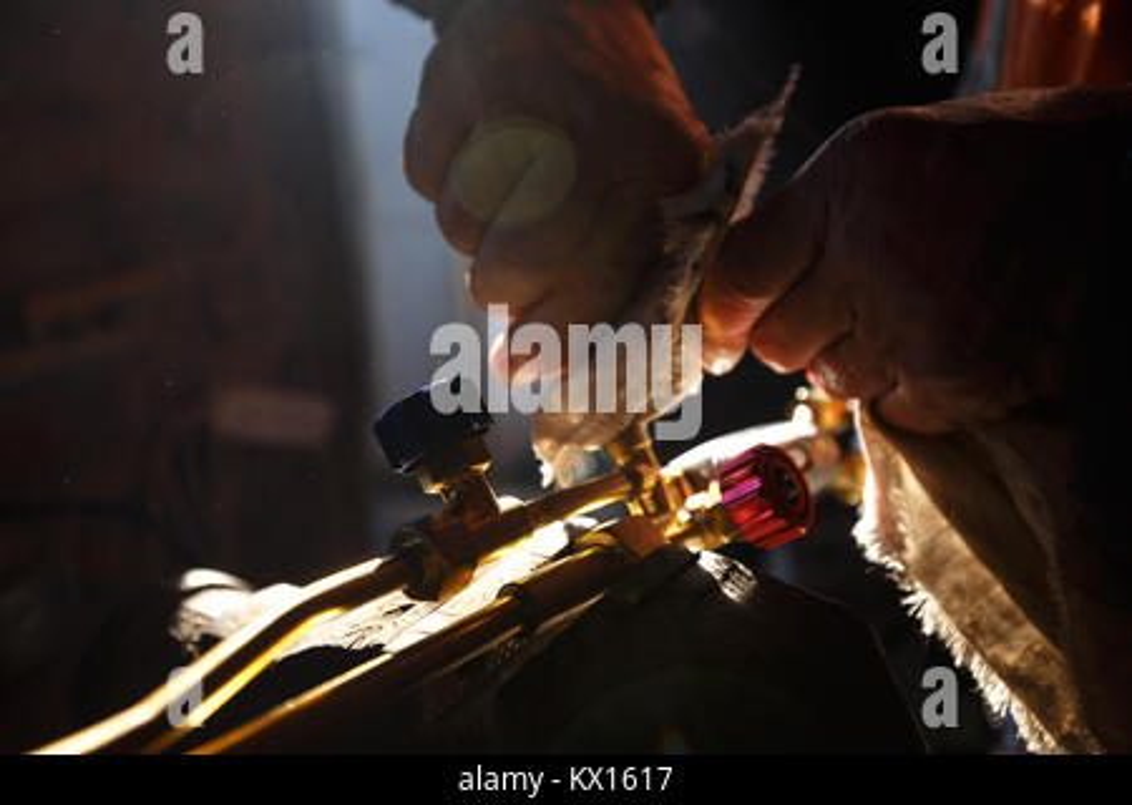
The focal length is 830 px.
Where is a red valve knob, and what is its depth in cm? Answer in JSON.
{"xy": [765, 496], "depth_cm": 24.2}
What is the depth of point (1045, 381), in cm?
22.5
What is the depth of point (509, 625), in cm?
20.3
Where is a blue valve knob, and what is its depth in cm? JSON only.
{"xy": [428, 426], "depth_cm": 22.0}
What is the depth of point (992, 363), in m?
0.227
